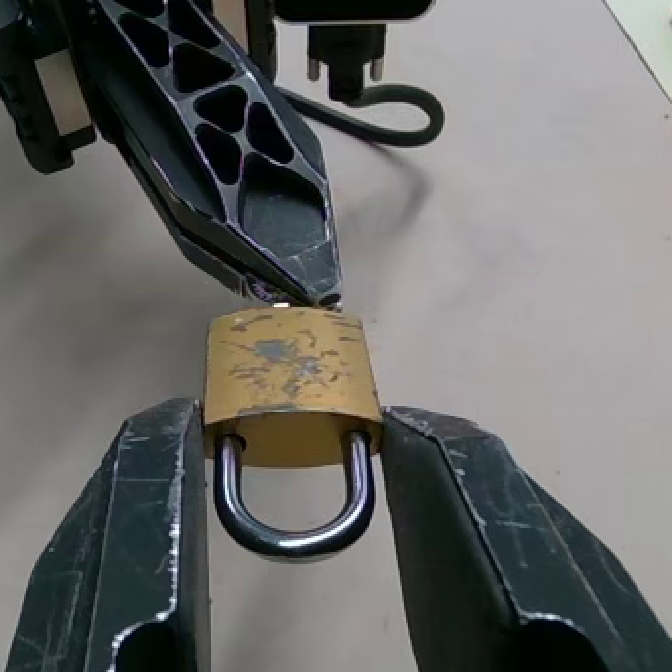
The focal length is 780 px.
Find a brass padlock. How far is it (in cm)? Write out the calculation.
Position in the image: (290, 381)
Edges: (205, 388), (375, 388)
Apparent size = 375 - 205 = 170 px
True size: about 2.2 cm
Distance from the camera = focal length * true size / apparent size = 780 * 2.2 / 170 = 10.1 cm
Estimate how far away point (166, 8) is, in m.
0.14
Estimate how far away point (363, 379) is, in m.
0.10
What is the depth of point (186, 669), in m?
0.06
